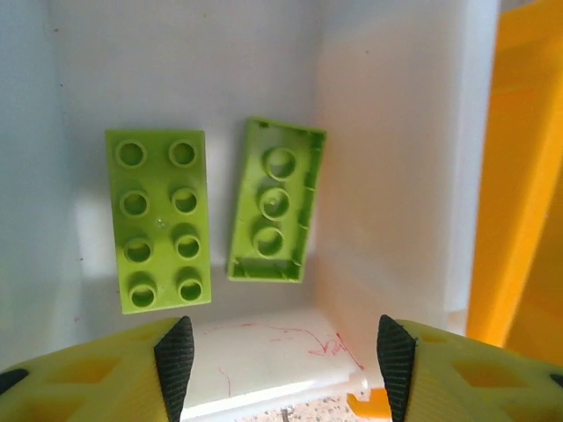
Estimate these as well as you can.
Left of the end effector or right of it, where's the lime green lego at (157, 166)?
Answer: left
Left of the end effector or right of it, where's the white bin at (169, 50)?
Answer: left
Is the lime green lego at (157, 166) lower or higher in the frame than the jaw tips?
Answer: higher
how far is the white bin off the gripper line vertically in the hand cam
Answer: up by 6.8 cm
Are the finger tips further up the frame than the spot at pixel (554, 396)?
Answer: yes
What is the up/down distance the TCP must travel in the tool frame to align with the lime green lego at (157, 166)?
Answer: up by 3.4 cm
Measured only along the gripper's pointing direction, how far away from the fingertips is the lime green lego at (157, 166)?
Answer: 4.0 cm
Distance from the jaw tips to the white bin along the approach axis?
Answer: 7.2 cm
